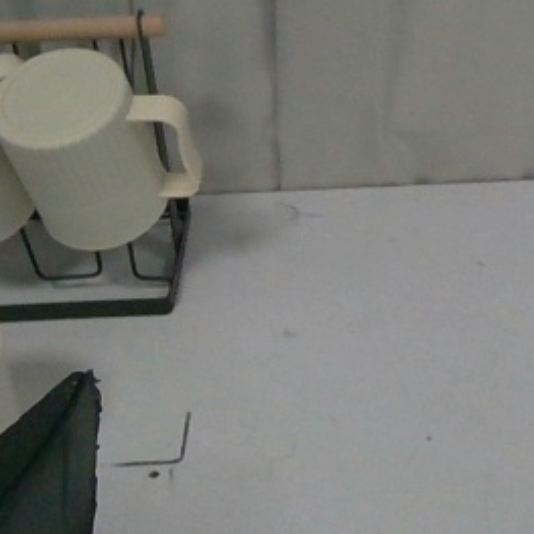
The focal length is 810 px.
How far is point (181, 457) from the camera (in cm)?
42.3
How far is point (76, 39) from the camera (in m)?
0.495
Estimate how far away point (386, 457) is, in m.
0.419
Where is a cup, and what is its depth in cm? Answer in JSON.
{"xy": [70, 122], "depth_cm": 42.5}
